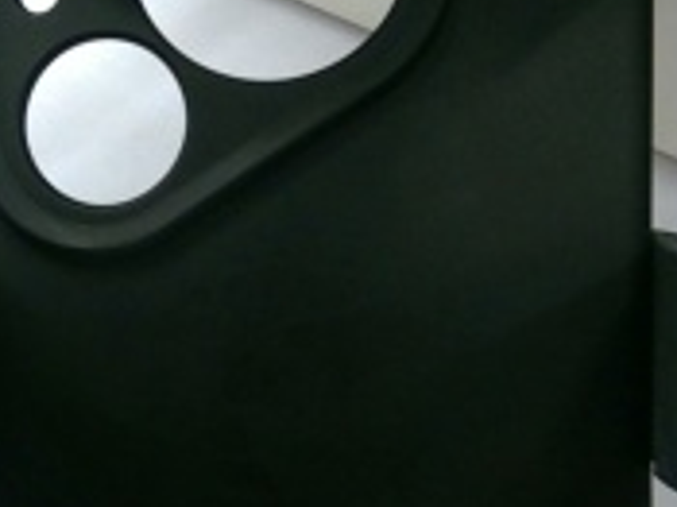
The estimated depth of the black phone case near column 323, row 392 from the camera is 8.2 centimetres.
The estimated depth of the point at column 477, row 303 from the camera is 8.2 centimetres.
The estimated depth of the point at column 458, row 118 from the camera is 7.9 centimetres.
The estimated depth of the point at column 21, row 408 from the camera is 8.0 centimetres.
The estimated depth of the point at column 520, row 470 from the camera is 8.6 centimetres.
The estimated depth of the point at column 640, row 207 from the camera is 8.5 centimetres.
